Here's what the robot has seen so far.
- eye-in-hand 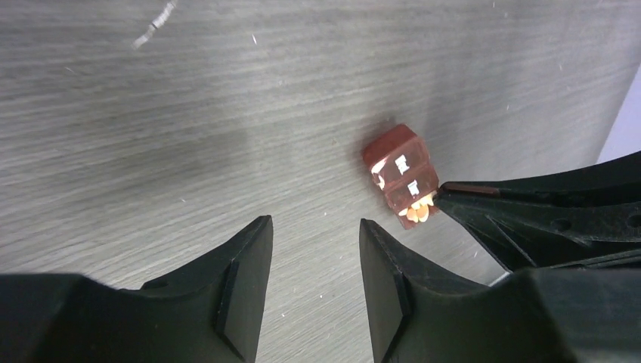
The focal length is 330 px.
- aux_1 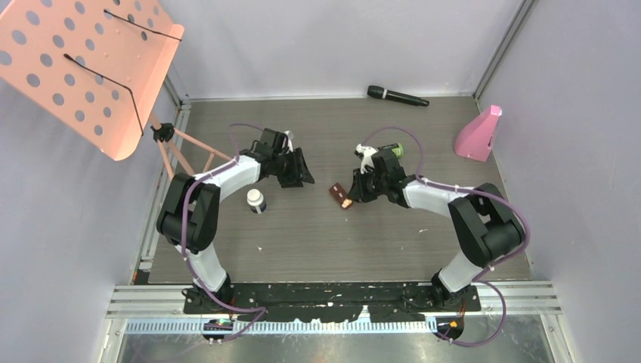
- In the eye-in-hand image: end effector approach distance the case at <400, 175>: 6 cm
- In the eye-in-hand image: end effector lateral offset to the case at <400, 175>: 6 cm right
